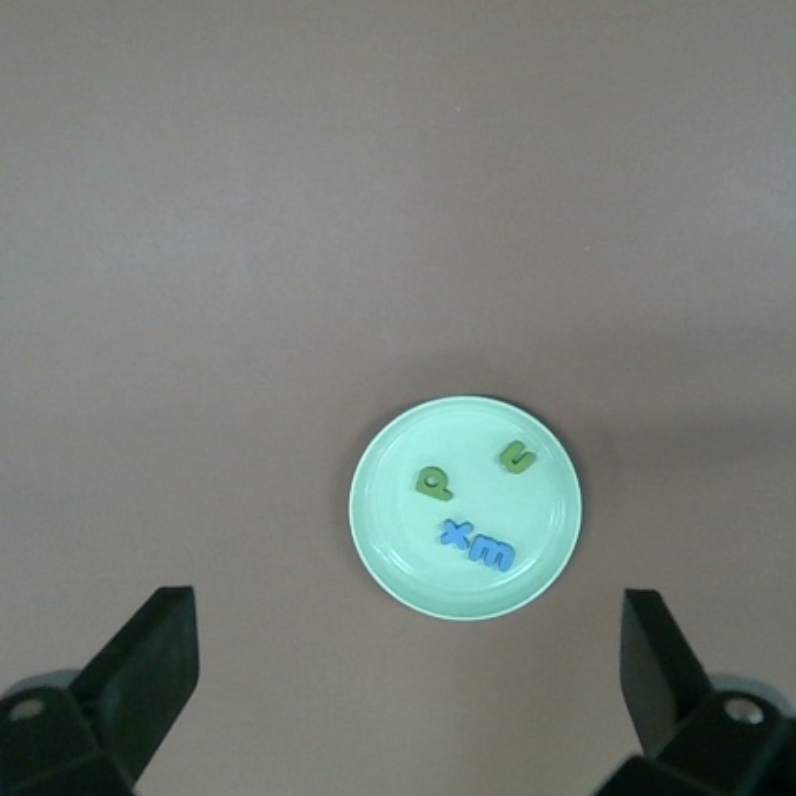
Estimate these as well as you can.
Determine whether the green plate at x=467, y=488 is wider than 0.32 m. True or false?
=> false
Give me the range from the camera to the green plate at x=467, y=488. (Unit: m) Digits only.
=> 0.639
